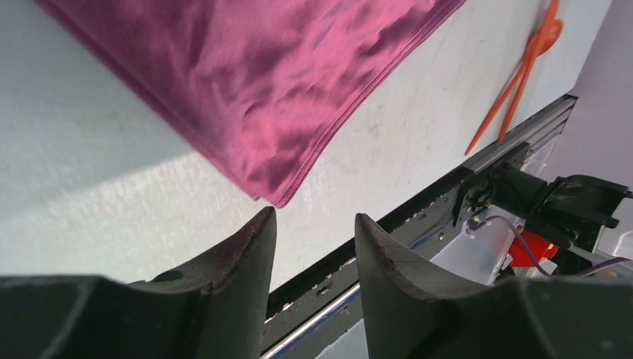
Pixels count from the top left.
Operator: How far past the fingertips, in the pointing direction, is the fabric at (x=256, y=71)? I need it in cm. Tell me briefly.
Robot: The fabric: 6.3 centimeters.
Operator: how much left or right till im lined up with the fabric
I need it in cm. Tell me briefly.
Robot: Looks like 2.9 centimeters left.
